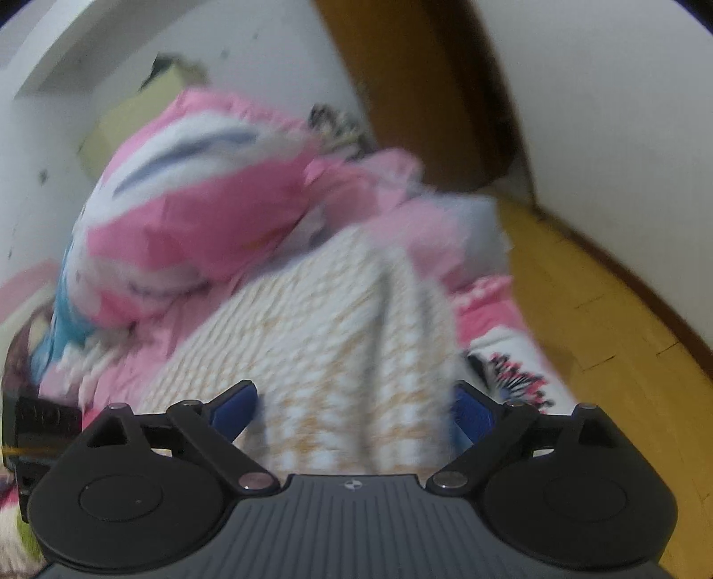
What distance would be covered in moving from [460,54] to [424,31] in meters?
0.280

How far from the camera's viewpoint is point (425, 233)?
1.555ft

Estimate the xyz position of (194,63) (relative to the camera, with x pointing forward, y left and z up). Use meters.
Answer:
(1.674, 1.119, 1.713)

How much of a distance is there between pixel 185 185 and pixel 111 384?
0.541 meters

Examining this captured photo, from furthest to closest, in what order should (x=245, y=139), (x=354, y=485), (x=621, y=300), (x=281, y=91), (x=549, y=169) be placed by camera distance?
1. (x=281, y=91)
2. (x=549, y=169)
3. (x=621, y=300)
4. (x=245, y=139)
5. (x=354, y=485)

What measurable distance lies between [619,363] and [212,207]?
109.6 centimetres

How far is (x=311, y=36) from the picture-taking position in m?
1.694

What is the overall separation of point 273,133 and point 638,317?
1.187 meters

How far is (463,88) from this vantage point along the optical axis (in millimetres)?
1799

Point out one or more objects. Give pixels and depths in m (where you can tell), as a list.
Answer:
- sweater (338, 338)
- wooden door (422, 89): 1.776 m

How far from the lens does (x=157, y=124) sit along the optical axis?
17.85 inches

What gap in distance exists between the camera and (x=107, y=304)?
608 mm

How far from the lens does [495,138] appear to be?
6.539 ft

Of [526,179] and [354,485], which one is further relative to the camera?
[526,179]

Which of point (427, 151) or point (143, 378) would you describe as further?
point (427, 151)

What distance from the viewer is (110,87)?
5.476ft

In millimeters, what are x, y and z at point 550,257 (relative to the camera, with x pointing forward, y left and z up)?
(1310, -882, 227)

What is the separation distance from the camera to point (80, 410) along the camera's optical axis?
69.3 cm
